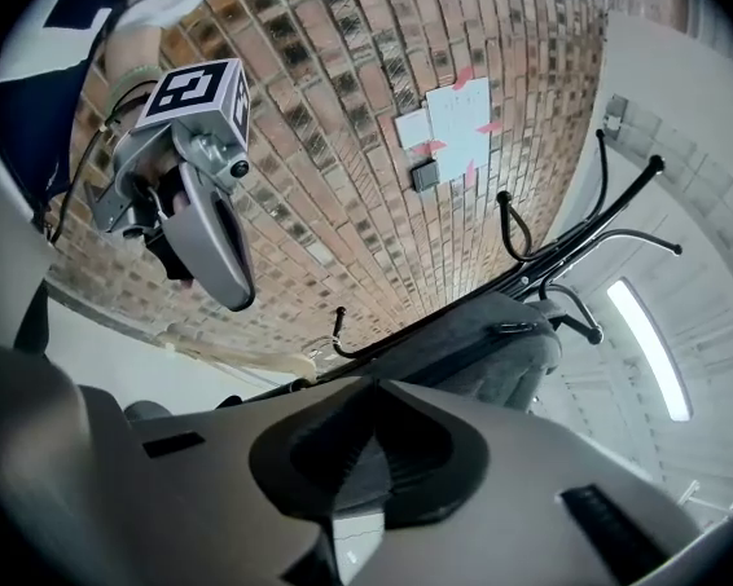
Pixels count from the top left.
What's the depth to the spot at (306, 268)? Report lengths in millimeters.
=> 709
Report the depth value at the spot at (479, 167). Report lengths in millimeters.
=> 548
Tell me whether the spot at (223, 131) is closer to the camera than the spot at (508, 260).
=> Yep
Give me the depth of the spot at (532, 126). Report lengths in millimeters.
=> 423
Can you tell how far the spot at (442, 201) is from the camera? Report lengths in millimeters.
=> 637
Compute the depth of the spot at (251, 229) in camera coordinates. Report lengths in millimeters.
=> 508
